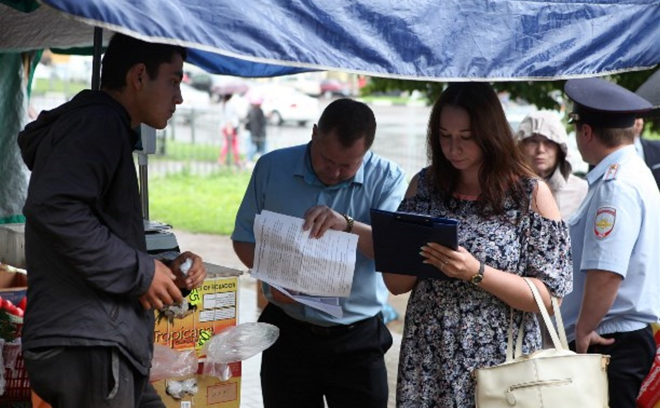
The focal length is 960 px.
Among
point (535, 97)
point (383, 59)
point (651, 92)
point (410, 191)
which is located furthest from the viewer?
point (535, 97)

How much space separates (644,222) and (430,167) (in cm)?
107

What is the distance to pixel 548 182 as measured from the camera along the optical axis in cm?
594

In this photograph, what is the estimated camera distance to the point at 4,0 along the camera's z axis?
3.18m

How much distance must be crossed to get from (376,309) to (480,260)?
0.79 metres

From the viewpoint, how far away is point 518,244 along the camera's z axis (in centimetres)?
337

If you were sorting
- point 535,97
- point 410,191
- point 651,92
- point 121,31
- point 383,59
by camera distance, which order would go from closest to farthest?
point 121,31 < point 383,59 < point 410,191 < point 651,92 < point 535,97

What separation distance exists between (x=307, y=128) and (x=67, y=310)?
1071 inches

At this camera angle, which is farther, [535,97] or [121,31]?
[535,97]

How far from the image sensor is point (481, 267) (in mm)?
3234

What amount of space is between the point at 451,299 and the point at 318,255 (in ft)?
1.78

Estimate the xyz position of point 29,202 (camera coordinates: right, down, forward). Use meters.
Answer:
(-0.83, 0.00, 2.65)

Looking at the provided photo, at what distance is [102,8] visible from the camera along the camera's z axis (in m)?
2.51

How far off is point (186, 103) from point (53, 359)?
24429 mm

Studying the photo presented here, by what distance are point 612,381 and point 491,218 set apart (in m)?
1.19

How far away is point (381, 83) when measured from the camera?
896 centimetres

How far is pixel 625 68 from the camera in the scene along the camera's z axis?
3578mm

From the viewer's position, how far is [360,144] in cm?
375

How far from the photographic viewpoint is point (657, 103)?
5.85 metres

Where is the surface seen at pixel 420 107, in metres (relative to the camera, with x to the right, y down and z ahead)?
(3.67, -3.92, 39.19)

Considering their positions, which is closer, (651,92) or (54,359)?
(54,359)

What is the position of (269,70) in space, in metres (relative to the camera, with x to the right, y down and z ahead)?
(-0.33, -0.72, 5.18)
